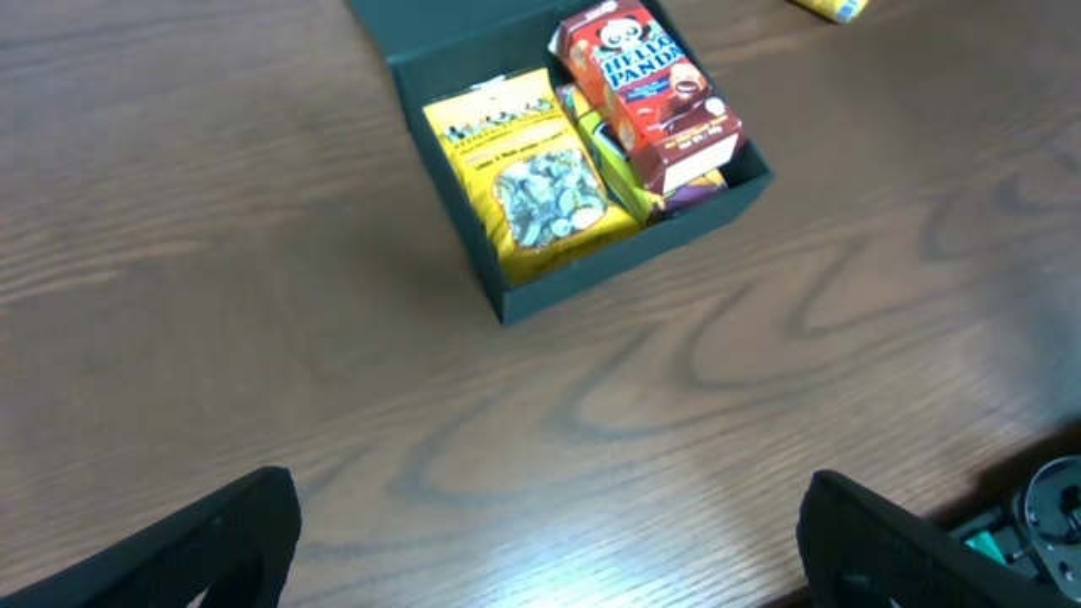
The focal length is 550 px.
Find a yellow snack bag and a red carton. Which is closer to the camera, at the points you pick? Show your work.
Yellow snack bag: at (549, 217), depth ~ 39.0 cm
Red carton: at (673, 120), depth ~ 34.8 cm
Comparison: 34.8 < 39.0
Closer to the camera: red carton
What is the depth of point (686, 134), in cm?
34.5
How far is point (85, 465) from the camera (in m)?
0.358
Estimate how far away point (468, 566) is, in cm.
35.7
